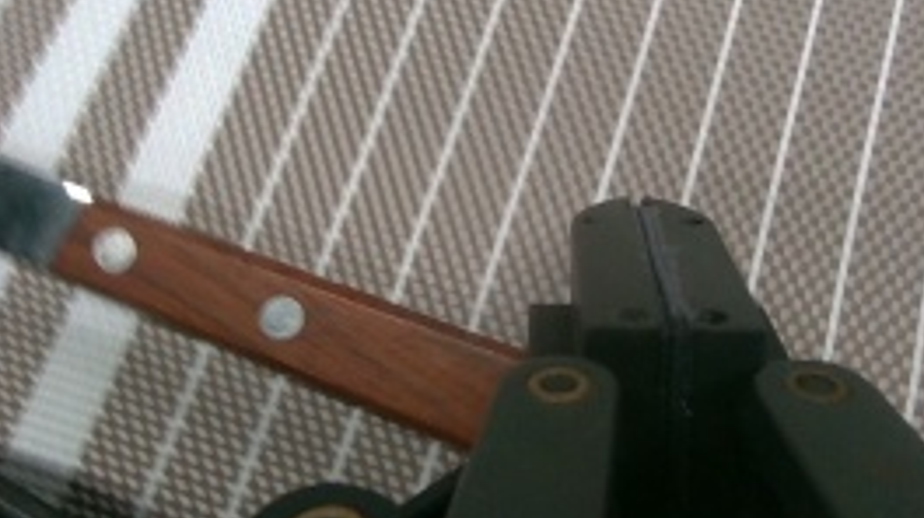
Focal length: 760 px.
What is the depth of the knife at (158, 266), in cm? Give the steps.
Physical size ≈ 1.3 cm
Endpoints: (142, 310), (174, 225)
Size in the image = √((174 - 142)² + (310 - 225)²) = 91 px
Depth = focal length × physical size / size in the image = 760 × 1.3 / 91 = 10.9 cm
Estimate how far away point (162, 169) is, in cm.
12.3
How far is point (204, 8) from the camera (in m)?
0.130
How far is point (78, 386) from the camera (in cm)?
11.5
